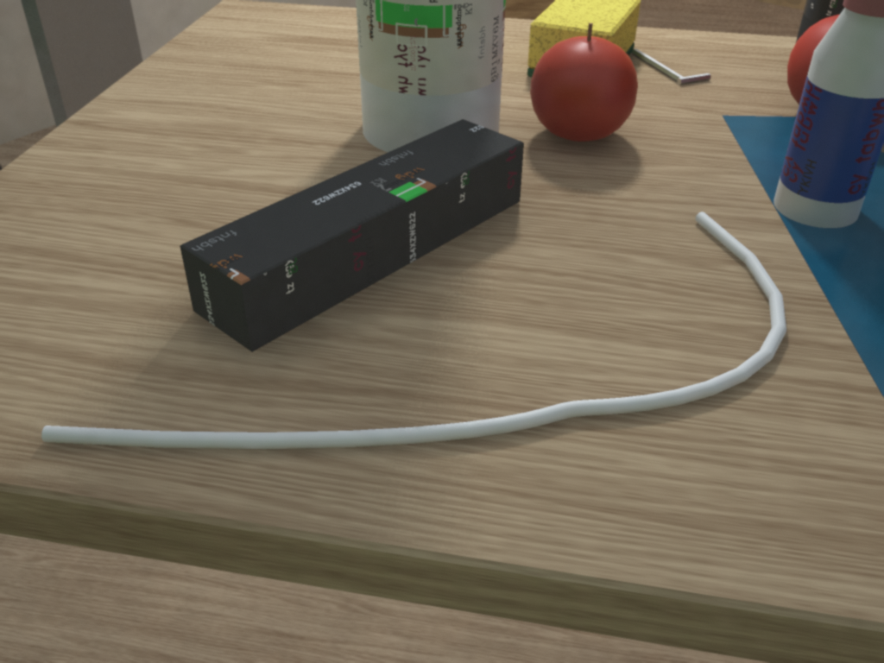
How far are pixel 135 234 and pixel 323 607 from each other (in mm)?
958

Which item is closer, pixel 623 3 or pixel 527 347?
pixel 527 347

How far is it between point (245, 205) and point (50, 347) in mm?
141

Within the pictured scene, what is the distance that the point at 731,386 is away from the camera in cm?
35.4

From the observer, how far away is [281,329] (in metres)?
0.380

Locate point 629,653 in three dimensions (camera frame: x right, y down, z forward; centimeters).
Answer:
(26.7, 45.9, 123.2)

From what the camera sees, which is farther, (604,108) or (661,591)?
(604,108)

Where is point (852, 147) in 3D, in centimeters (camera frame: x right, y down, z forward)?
(20.5, -9.2, 43.1)

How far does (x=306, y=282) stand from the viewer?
1.244 feet

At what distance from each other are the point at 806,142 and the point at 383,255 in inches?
8.87

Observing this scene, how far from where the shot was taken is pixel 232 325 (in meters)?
0.374

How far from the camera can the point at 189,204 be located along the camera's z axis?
1.564 feet

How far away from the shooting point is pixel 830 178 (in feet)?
1.455

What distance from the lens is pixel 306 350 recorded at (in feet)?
1.229

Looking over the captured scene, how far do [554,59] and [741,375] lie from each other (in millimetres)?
244

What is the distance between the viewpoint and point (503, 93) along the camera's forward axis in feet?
1.984
